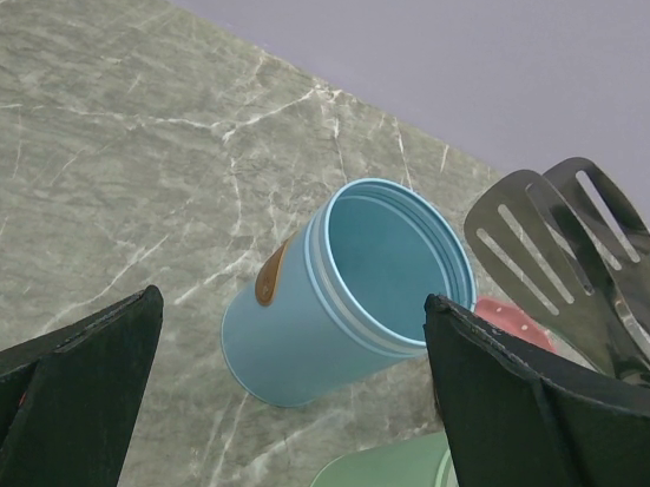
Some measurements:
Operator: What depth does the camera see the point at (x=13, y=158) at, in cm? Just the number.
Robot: 32.7
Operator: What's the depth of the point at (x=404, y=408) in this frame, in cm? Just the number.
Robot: 40.5
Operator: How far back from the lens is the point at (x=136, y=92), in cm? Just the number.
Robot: 41.4
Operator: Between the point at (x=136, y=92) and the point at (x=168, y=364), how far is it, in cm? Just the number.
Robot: 25.0
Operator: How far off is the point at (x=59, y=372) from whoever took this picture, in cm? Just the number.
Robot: 8.8
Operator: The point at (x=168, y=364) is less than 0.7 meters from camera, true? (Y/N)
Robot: Y
